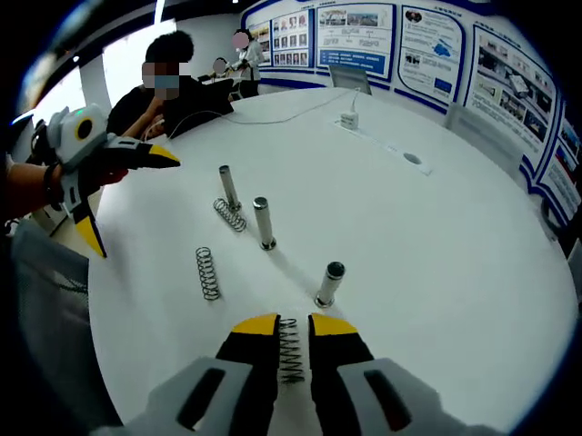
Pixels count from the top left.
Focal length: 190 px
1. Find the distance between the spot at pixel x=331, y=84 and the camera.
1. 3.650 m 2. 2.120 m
2
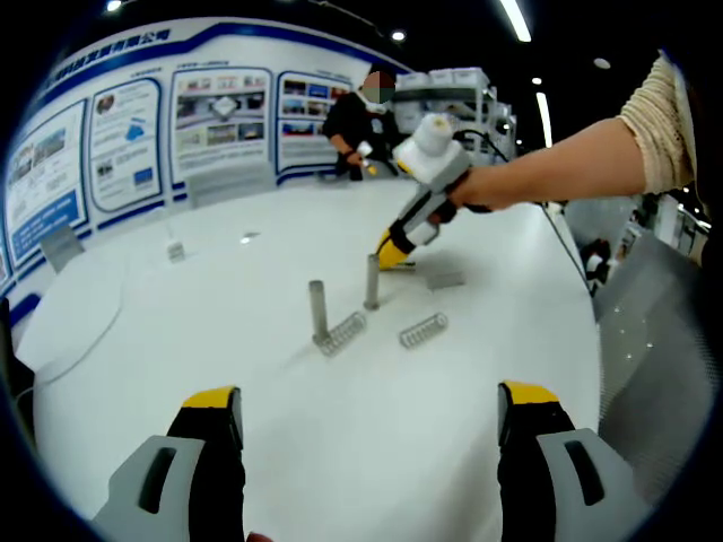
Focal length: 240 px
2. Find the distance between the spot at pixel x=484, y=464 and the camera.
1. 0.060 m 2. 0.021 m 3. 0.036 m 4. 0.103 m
4
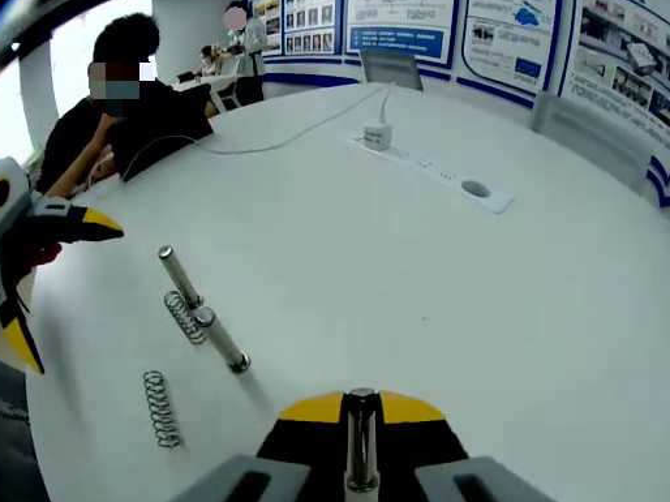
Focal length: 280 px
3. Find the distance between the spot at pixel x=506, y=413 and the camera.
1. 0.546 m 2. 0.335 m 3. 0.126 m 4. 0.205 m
3
